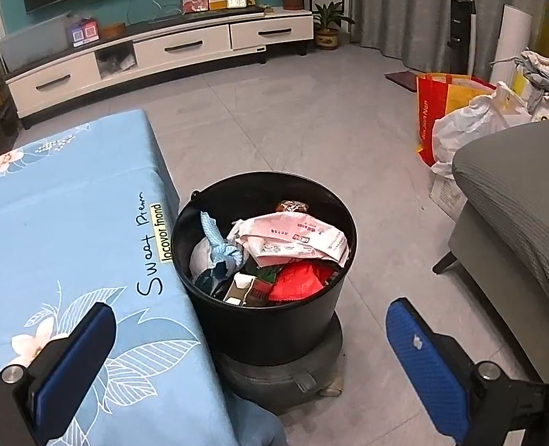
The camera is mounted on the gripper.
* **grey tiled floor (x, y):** <312, 131>
